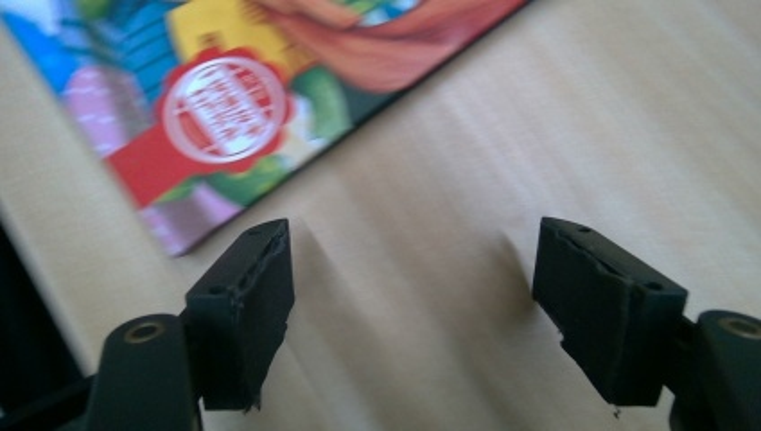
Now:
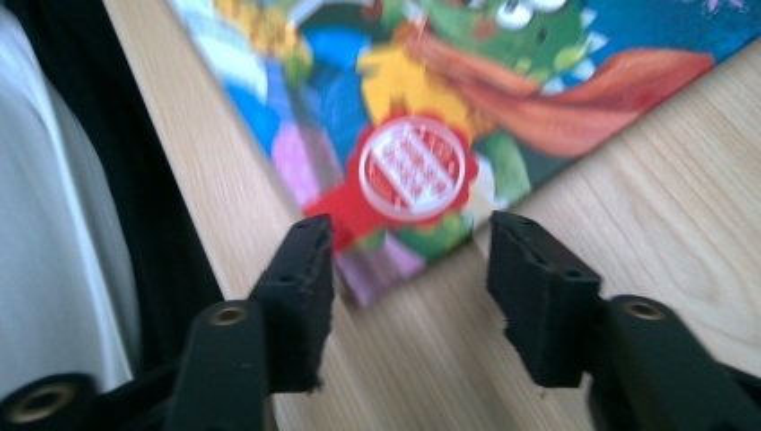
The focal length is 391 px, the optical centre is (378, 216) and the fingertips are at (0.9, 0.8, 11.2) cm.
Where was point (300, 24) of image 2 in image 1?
out of view
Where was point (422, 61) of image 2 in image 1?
out of view
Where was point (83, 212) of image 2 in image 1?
out of view
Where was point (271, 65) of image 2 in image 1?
[65, 0]
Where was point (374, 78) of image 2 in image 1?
[182, 6]
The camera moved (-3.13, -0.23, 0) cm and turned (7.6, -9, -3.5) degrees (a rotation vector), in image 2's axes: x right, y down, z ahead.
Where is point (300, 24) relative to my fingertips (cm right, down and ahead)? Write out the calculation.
In image 1: out of view, so can't triangulate
Depth by eye ≈ 12.6 cm
Right of the camera = (x − centre x) × depth / focal length = (300 − 378) × 12.6 / 391 = -2.5 cm
Down from the camera = (y − centre y) × depth / focal length = (24 − 216) × 12.6 / 391 = -6.2 cm
Offset = (right, down, depth) − fingertips = (-2.5, -6.2, 12.6) − (0.9, 0.8, 11.2) = (-3.4, -7.0, 1.4) cm
If I closed now, would that point be between the fingertips? no
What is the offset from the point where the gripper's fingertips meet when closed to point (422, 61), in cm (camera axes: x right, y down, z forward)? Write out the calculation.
In image 1: out of view, so can't triangulate
Depth by eye ≈ 11.7 cm
Right of the camera = (x − centre x) × depth / focal length = (422 − 378) × 11.7 / 391 = 1.3 cm
Down from the camera = (y − centre y) × depth / focal length = (61 − 216) × 11.7 / 391 = -4.6 cm
Offset = (right, down, depth) − fingertips = (1.3, -4.6, 11.7) − (0.9, 0.8, 11.2) = (0.4, -5.4, 0.5) cm
If I closed now, would that point be between the fingertips? no
